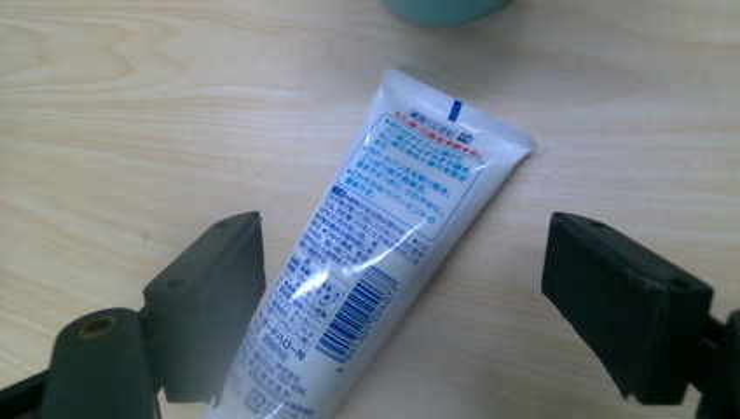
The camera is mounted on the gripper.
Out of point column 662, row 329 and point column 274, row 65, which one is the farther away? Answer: point column 274, row 65
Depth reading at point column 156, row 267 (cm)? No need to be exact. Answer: 19
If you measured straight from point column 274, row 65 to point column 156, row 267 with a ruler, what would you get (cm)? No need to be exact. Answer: 12
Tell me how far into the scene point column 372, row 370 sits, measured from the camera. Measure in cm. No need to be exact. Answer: 15
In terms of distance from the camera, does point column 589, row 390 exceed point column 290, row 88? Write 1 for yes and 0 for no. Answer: 0
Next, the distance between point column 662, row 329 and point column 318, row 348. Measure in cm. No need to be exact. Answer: 9
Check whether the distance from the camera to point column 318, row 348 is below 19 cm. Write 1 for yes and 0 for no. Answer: 1
